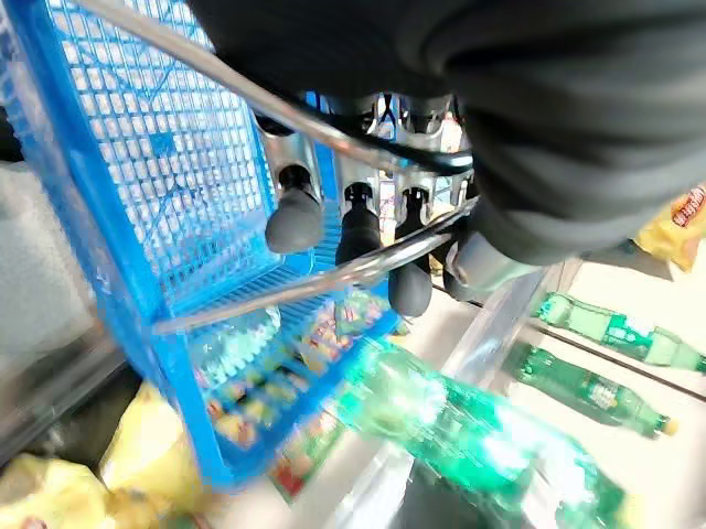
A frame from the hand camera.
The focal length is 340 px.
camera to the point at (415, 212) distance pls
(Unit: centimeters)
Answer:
13.4
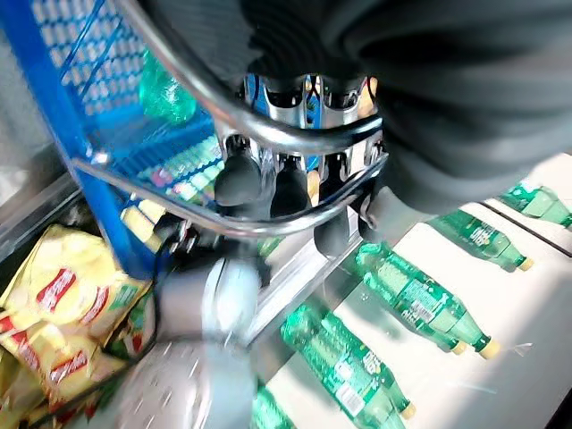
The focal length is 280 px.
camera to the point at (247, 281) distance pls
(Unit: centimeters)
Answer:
16.3
